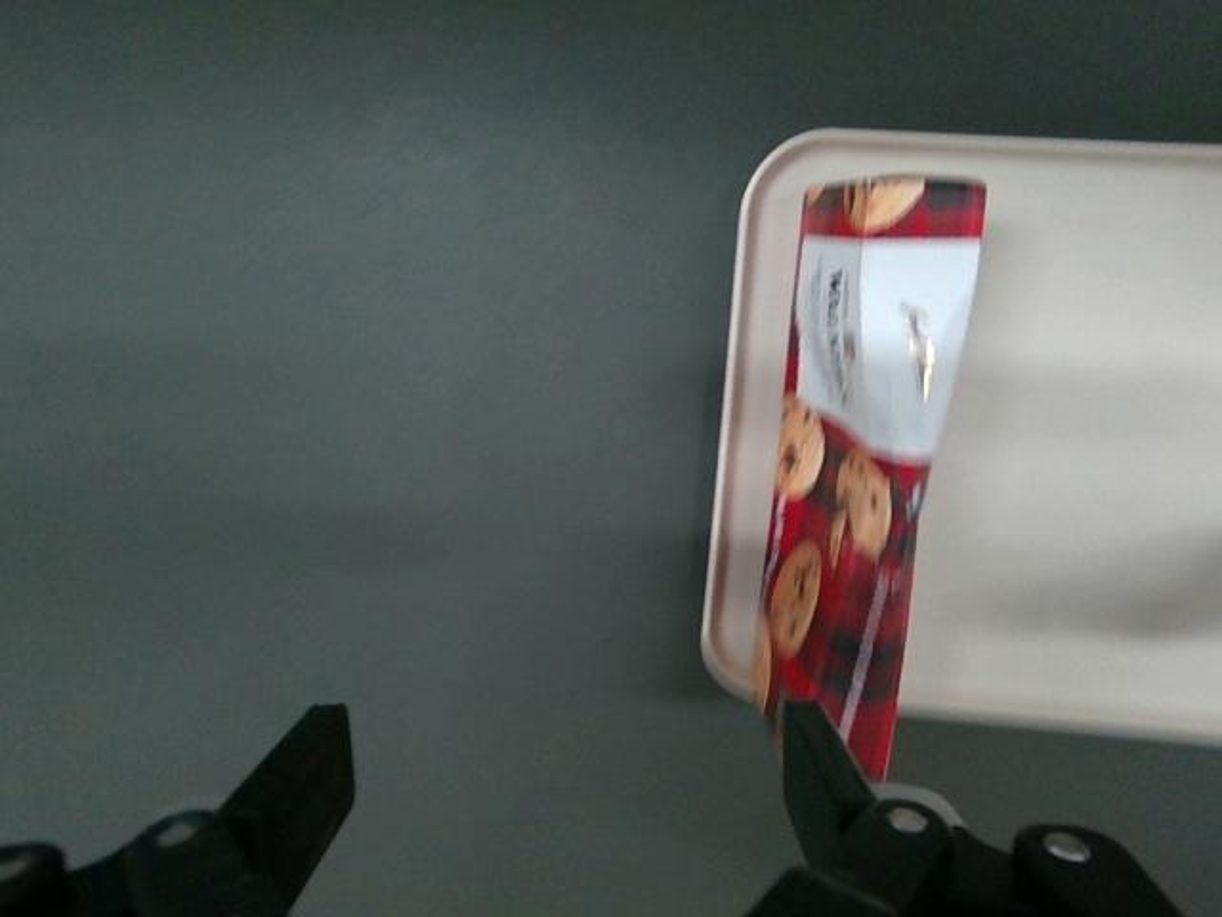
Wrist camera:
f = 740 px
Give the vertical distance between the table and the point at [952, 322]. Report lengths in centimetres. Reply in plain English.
Measured up from the table, the point at [952, 322] is at 10cm.
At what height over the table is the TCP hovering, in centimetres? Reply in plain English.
To bring its tips level with the table, the hand must descend 20cm.
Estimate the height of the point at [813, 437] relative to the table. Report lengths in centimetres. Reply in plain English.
The point at [813, 437] is 6cm above the table.
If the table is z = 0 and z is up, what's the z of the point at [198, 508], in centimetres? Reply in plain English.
Relative to the table, the height of the point at [198, 508] is 0cm.
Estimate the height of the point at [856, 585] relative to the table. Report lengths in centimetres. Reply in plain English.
The point at [856, 585] is 9cm above the table.
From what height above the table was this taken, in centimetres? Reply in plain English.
The lens's height over the table is 34cm.
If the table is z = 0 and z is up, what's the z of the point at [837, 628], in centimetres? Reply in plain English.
Relative to the table, the height of the point at [837, 628] is 9cm.
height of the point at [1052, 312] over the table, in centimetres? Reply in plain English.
Relative to the table, the height of the point at [1052, 312] is 0cm.
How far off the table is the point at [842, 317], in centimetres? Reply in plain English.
The point at [842, 317] is 8cm above the table.
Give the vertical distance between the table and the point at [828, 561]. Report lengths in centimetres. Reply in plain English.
Relative to the table, the height of the point at [828, 561] is 8cm.
